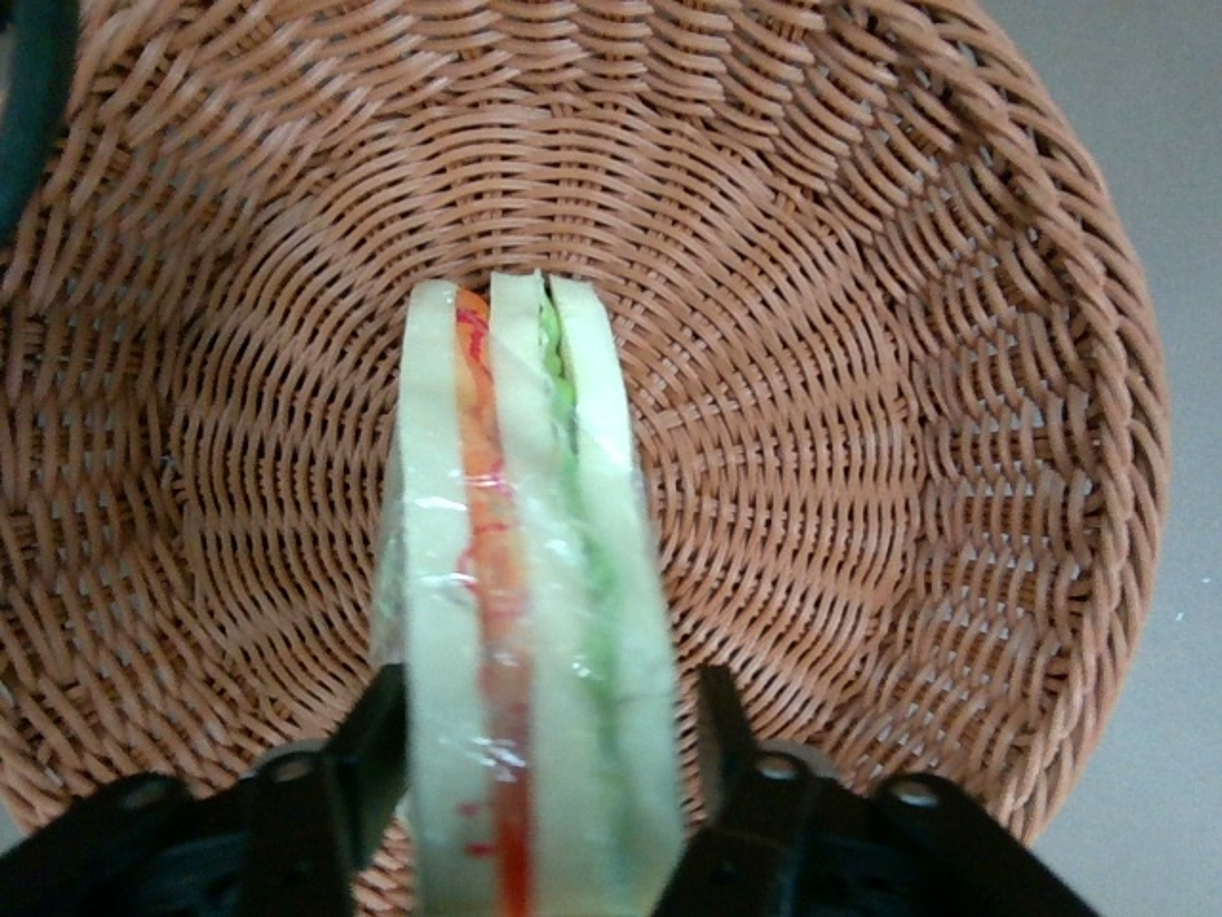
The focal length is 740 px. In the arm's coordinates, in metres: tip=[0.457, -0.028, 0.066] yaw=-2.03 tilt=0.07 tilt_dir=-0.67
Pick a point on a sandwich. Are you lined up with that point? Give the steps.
Sandwich: pixel (524, 648)
Where the gripper would land: (561, 705)
Error right in the image ≈ -0.004 m
Error up in the image ≈ 0.025 m
Image right, in the arm's axes = (cos(yaw), sin(yaw)) = (cos(-2.03), sin(-2.03)) = (-0.443, -0.896)
Image up, in the arm's axes = (-sin(yaw), cos(yaw)) = (0.896, -0.443)
Move = error right × image right + error up × image up = -0.004 × (-0.443, -0.896) + 0.025 × (0.896, -0.443) = (0.024, -0.007) m
Goal = tip + move = (0.457, -0.028) + (0.024, -0.007) = (0.481, -0.035) m
Distance to move = √(0.024² + (-0.007)²) = 0.025 m
Lined up (within 0.02 m)? 0.025 ≥ 0.02, so no
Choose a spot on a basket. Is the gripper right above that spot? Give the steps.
Basket: pixel (917, 383)
Where the gripper would land: (561, 705)
Error right in the image ≈ 0.099 m
Error up in the image ≈ 0.071 m
Image right, in the arm's axes = (cos(yaw), sin(yaw)) = (cos(-2.03), sin(-2.03)) = (-0.443, -0.896)
Image up, in the arm's axes = (-sin(yaw), cos(yaw)) = (0.896, -0.443)
Move = error right × image right + error up × image up = 0.099 × (-0.443, -0.896) + 0.071 × (0.896, -0.443) = (0.020, -0.120) m
Goal = tip + move = (0.457, -0.028) + (0.020, -0.120) = (0.477, -0.148) m
Distance to move = √(0.020² + (-0.120)²) = 0.122 m
Lined up (within 0.02 m)? 0.122 ≥ 0.02, so no
